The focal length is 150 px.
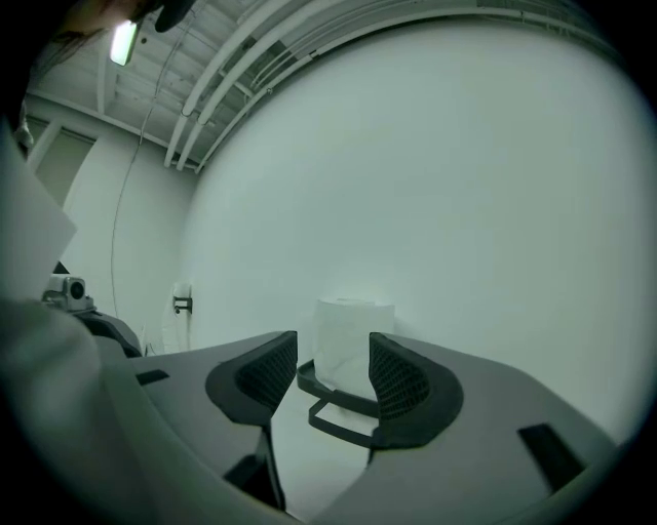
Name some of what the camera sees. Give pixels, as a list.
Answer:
- holder (331, 413)
- roll (351, 331)

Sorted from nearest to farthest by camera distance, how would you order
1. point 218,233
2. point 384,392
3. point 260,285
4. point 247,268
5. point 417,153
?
point 384,392
point 417,153
point 260,285
point 247,268
point 218,233

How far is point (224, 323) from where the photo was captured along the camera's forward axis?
46.8cm

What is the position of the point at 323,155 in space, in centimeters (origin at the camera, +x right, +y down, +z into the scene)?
(-1.4, -26.4, 35.1)

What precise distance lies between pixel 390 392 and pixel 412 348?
0.03m

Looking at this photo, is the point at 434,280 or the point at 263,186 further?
the point at 263,186

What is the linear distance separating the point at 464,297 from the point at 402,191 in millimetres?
190

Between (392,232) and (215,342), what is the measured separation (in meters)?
0.73

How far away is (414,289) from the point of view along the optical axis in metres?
0.20

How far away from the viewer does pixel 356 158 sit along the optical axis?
11.70 inches

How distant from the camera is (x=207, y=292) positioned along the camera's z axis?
59.6 centimetres

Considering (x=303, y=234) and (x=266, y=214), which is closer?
(x=303, y=234)

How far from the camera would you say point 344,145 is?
1.062ft

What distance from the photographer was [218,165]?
1.03m

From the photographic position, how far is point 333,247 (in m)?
0.29

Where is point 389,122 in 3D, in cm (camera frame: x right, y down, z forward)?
(13.6, -31.0, 27.1)

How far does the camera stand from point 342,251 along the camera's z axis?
0.906 ft

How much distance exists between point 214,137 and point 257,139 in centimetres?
160.9
